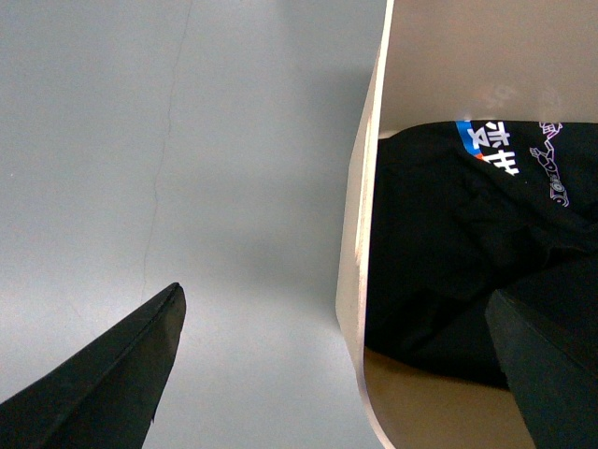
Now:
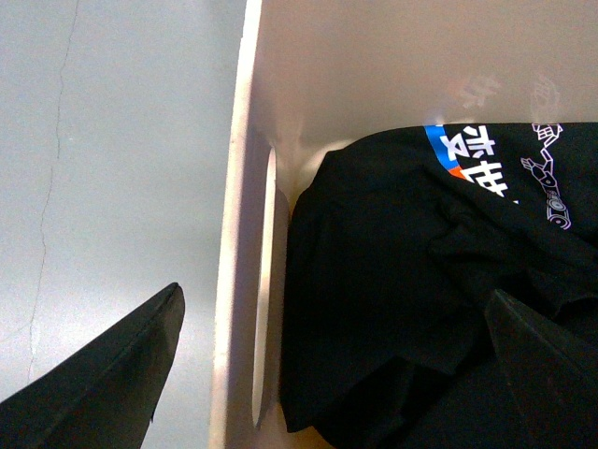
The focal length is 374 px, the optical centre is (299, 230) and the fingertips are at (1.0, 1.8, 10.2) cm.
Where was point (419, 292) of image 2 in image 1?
[445, 243]
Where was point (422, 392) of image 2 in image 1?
[445, 313]
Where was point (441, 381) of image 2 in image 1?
[460, 305]
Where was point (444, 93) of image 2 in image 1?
[472, 97]
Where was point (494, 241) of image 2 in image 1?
[506, 209]
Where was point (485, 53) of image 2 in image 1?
[503, 70]
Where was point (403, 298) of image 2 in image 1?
[433, 247]
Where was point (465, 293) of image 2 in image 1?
[481, 247]
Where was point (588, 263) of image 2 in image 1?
[579, 229]
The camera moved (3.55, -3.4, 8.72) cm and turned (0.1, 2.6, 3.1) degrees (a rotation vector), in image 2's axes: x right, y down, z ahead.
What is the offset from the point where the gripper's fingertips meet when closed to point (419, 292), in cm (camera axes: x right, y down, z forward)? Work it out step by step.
In image 1: (445, 243)
Lens distortion: small
Without the rotation = (445, 243) rotated by (-0.1, -2.6, -3.1) degrees = (426, 236)
Parallax in y = 236 − 292 = -56 px
Pixels from centre = 236 − 230 = 6 px
Depth = (focal length × move down − pixels from centre × move ahead) / parallax = (374 × (-3.4) − 6 × 8.72) / (-56) = (-1271.6 − 52.32) / (-56) = -1323.92 / (-56) = 23.6 cm
Right of the camera = (x − centre x) × depth / focal length = (419 − 299) × 23.6 / 374 = 7.6 cm
Down from the camera = (y − centre y) × depth / focal length = (292 − 230) × 23.6 / 374 = 3.9 cm
From the fingertips = (right, down, depth) − fingertips = (7.6, 3.9, 23.6) − (1.0, 1.8, 10.2) = (6.6, 2.1, 13.4) cm
Is that point where the fingertips would close? no
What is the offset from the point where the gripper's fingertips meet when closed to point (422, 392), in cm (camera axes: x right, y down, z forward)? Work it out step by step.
In image 1: (445, 313)
Lens distortion: small
Without the rotation = (445, 313) rotated by (-0.1, -2.6, -3.1) degrees = (430, 305)
Parallax in y = 305 − 392 = -87 px
Pixels from centre = 305 − 230 = 75 px
Depth = (focal length × move down − pixels from centre × move ahead) / parallax = (374 × (-3.4) − 75 × 8.72) / (-87) = (-1271.6 − 654) / (-87) = -1925.6 / (-87) = 22.1 cm
Right of the camera ≈ 7.4 cm
Down from the camera ≈ 9.7 cm
From the fingertips = (right, down, depth) − fingertips = (7.4, 9.7, 22.1) − (1.0, 1.8, 10.2) = (6.4, 7.9, 11.9) cm
Is that point where the fingertips would close? no
